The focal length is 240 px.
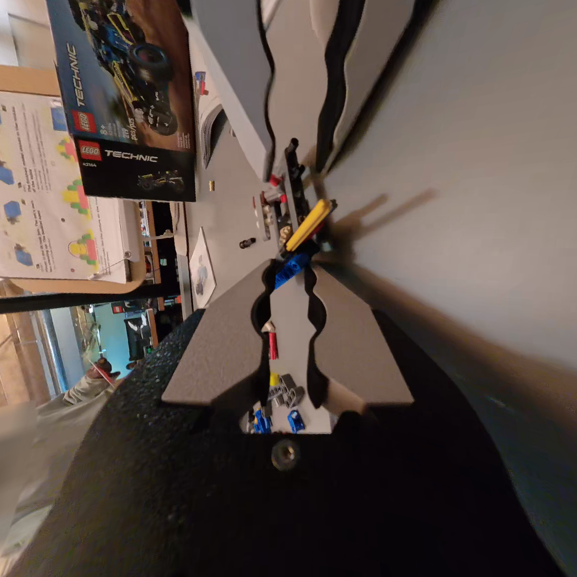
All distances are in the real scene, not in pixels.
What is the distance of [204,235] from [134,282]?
183 mm

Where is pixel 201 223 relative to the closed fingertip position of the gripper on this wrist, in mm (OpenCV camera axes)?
(-138, -88, 232)

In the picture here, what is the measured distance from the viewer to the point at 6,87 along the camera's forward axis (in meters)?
0.356

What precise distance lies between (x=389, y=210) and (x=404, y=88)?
1.75 inches

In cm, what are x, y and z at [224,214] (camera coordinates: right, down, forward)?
(-7.5, -8.7, 28.4)

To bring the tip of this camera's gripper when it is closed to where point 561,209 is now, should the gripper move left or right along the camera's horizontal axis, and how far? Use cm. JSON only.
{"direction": "right", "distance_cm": 7.1}

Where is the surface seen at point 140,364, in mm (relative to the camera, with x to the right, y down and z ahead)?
(-45, 23, 73)

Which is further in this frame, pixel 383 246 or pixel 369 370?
pixel 383 246

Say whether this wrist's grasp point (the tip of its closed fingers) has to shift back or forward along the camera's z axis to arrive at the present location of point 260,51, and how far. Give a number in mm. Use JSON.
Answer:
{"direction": "back", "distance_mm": 76}

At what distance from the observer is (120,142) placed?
310mm

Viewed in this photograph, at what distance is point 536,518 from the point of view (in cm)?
7.4

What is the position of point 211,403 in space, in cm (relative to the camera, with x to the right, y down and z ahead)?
(-2.0, 3.0, 6.3)

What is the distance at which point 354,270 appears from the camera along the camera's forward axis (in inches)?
4.91

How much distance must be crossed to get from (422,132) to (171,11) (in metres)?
0.407

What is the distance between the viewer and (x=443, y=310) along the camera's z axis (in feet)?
0.296

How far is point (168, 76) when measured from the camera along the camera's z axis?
31.7 centimetres

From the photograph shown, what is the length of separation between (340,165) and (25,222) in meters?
0.544

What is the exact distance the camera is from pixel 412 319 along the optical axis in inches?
3.97

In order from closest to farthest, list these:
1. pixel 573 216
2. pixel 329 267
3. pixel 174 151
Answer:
pixel 573 216
pixel 329 267
pixel 174 151

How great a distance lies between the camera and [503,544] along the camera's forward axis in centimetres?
4.0

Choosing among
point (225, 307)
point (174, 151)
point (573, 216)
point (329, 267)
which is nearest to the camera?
point (573, 216)

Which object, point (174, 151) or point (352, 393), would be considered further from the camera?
point (174, 151)

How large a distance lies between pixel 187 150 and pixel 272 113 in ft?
0.777

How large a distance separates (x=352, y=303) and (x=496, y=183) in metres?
0.059

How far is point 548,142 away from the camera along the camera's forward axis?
0.063m

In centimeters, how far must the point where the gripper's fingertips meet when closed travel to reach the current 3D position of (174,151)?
31.0
